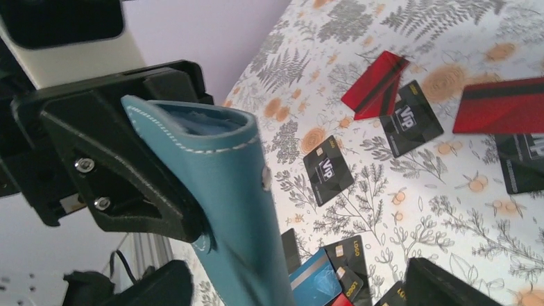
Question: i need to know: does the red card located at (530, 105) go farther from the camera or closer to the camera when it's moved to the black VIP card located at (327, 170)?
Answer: Farther.

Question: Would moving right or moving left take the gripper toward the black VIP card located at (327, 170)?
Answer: Right.

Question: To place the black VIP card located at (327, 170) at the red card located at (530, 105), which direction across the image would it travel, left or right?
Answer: Right.

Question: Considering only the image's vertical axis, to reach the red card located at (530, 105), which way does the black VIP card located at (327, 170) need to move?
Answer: Up.

